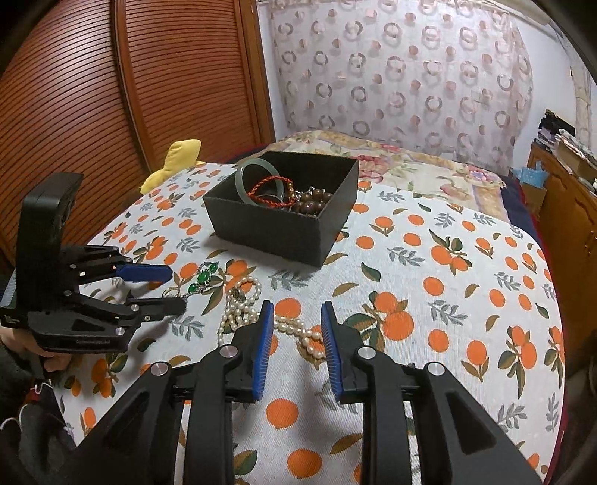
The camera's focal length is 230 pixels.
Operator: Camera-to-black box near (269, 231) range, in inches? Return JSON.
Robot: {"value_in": 8.0}
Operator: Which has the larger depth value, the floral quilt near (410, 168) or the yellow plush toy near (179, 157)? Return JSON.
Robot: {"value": "floral quilt"}
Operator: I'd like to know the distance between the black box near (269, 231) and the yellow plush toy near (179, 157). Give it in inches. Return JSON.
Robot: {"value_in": 21.4}
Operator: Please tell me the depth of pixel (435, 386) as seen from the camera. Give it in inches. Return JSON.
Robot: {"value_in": 2.2}
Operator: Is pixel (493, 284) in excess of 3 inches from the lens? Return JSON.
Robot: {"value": true}
